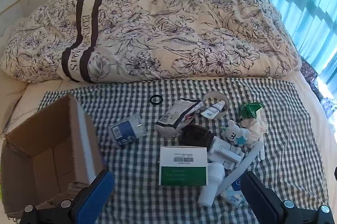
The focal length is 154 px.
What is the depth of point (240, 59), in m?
0.449
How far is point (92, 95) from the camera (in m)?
0.441
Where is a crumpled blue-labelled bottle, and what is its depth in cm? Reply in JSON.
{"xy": [128, 129], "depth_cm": 34.0}
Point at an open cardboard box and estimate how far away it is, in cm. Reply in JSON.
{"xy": [50, 154], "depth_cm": 33.4}
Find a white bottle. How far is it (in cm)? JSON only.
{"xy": [211, 188], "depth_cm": 29.4}
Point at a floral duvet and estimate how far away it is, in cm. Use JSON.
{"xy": [158, 30], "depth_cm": 48.9}
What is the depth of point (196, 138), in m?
0.345
